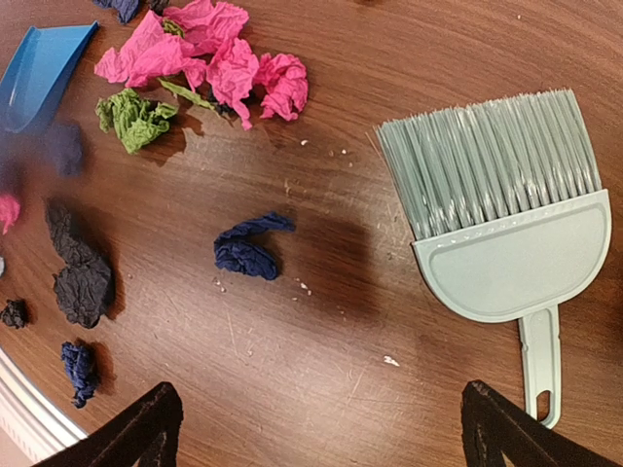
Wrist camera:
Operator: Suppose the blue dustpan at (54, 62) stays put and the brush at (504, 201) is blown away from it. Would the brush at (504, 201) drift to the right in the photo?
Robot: yes
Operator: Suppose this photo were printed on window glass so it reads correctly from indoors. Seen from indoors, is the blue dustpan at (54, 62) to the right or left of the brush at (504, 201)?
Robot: left
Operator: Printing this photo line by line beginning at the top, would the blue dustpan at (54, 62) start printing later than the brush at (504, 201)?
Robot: no
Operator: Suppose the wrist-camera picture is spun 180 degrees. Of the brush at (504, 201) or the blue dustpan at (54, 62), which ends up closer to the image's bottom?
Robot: the blue dustpan
